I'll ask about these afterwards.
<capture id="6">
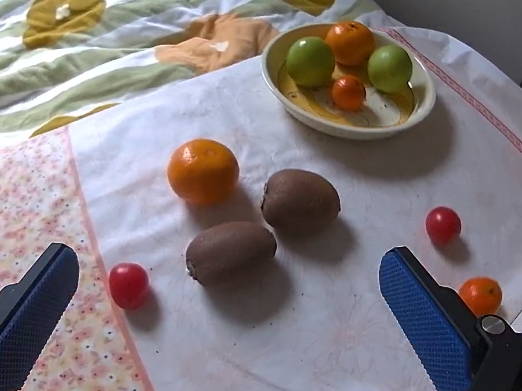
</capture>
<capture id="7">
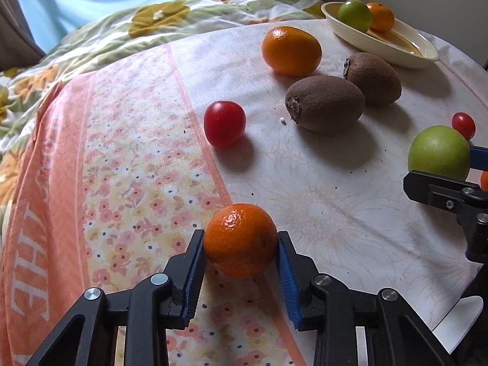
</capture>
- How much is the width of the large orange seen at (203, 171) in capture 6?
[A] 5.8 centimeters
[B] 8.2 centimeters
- [A] 5.8 centimeters
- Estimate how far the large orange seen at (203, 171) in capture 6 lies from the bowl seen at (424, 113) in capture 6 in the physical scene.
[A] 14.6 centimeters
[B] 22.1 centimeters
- [B] 22.1 centimeters
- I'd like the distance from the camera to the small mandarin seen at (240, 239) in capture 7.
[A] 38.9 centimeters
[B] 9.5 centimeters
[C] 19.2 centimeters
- [B] 9.5 centimeters
